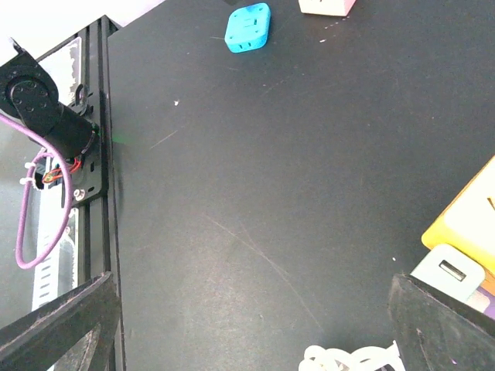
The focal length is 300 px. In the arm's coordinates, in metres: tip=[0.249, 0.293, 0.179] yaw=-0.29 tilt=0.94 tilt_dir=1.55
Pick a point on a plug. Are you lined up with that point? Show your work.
Plug: pixel (246, 34)
Where the gripper would land if lowered vertically: (325, 314)
Offset right in the image ≈ -0.062 m
Offset up in the image ≈ 0.329 m
Image right, in the arm's axes = (cos(yaw), sin(yaw)) = (cos(-0.29), sin(-0.29)) = (0.958, -0.286)
Image up, in the arm's axes = (-sin(yaw), cos(yaw)) = (0.286, 0.958)
Move = offset right * image right + offset up * image up = -0.062 * (0.958, -0.286) + 0.329 * (0.286, 0.958) = (0.035, 0.333) m
New position = tip + move = (0.249, 0.293) + (0.035, 0.333) = (0.284, 0.626) m
Distance to move = sqrt(0.035^2 + 0.333^2) = 0.335 m
Lined up (within 0.02 m)? 0.335 >= 0.02, so no
